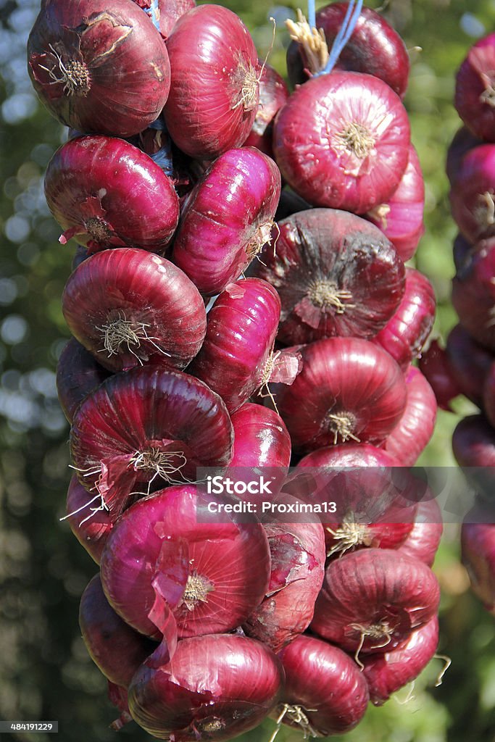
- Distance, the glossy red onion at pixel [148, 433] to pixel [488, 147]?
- About 34.3 centimetres.
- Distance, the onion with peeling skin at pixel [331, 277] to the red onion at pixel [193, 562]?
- About 18.5 centimetres.
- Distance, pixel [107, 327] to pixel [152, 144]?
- About 10.3 centimetres.
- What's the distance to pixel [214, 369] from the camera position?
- About 56.0 centimetres.
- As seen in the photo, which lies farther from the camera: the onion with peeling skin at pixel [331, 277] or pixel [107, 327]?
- The onion with peeling skin at pixel [331, 277].
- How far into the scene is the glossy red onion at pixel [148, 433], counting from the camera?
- About 54.4 centimetres.
